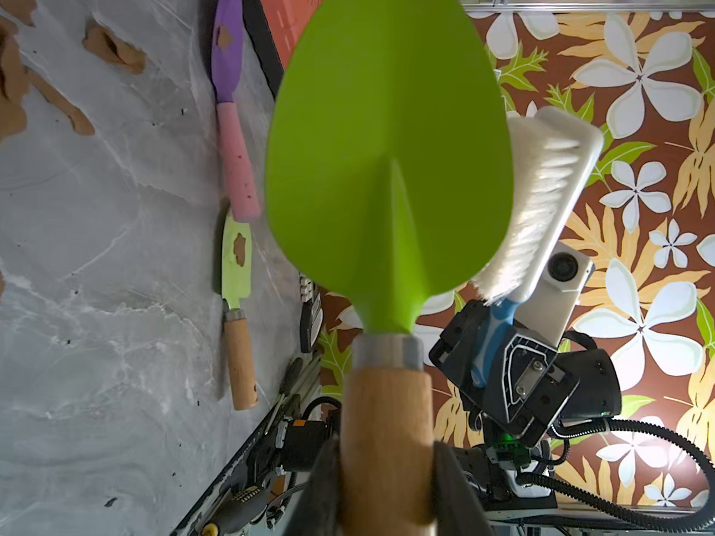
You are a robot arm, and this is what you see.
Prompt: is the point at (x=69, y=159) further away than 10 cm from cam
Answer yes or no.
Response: yes

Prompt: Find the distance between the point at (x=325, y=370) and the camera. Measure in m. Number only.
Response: 0.848

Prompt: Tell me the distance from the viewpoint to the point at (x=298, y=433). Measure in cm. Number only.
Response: 53.1

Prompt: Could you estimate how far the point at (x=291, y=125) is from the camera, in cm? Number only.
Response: 10.4

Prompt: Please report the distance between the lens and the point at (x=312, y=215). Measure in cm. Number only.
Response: 10.4

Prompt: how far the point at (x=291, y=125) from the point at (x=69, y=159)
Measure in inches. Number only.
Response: 6.4

